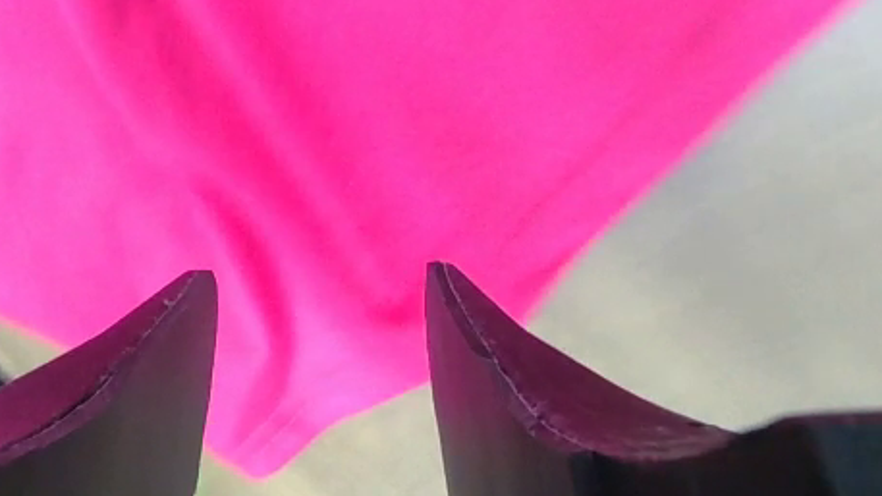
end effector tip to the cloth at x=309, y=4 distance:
7.8 cm
